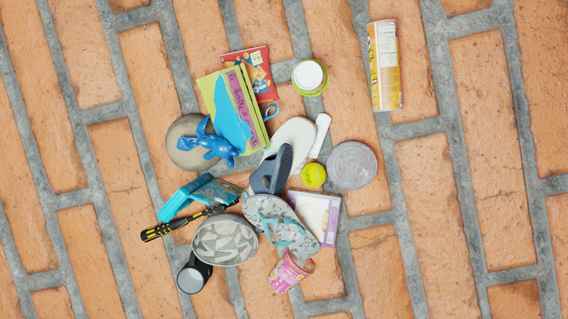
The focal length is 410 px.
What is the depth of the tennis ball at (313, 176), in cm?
107.5
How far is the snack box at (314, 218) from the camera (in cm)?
110.5
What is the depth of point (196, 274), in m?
1.10
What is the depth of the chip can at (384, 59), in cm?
101.1
